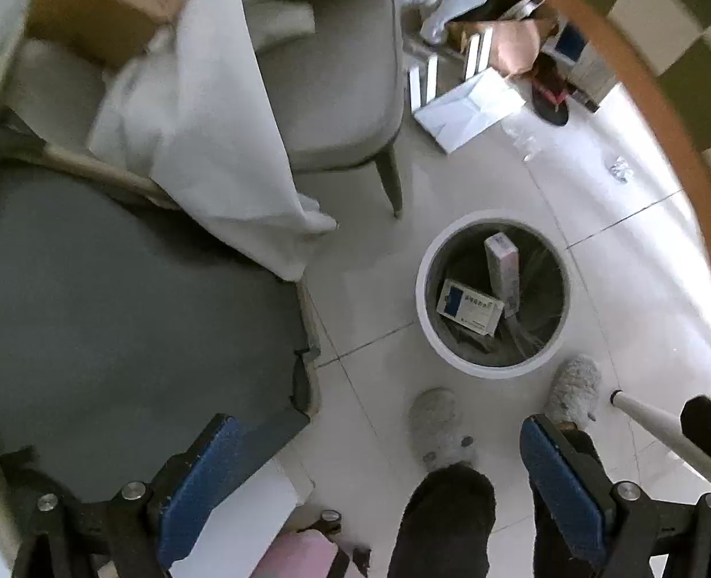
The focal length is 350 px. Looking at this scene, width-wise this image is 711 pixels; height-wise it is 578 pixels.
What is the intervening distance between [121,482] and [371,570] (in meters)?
0.80

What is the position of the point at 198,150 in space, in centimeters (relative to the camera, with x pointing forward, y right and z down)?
(32.1, -16.2, -14.4)

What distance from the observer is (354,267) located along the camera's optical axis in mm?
780

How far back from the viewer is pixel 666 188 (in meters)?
0.65

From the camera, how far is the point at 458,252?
1.949 feet

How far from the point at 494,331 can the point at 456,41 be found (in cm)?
68.1

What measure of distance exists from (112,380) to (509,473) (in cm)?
80.9

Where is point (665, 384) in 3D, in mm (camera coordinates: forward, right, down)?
(628, 803, 231)

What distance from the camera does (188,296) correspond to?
1.380 feet

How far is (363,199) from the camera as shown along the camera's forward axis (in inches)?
30.86

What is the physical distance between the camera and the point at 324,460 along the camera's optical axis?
2.528 ft

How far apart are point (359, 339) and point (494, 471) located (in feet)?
1.47

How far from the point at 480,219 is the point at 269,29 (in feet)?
1.28

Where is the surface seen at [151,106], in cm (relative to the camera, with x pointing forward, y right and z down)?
(29.4, -21.8, -19.8)

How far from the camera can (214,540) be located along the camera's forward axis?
0.42m

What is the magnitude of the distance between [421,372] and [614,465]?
0.59 metres

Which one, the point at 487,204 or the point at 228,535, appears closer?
the point at 228,535

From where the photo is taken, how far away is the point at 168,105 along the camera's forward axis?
289mm

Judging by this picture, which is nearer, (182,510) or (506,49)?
(182,510)

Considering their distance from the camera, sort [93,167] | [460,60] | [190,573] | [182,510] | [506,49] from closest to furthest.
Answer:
[182,510]
[93,167]
[190,573]
[506,49]
[460,60]

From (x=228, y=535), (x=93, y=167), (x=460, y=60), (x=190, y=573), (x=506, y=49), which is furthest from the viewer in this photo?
(x=460, y=60)

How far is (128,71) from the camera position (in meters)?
0.30

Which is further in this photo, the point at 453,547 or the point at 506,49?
the point at 506,49
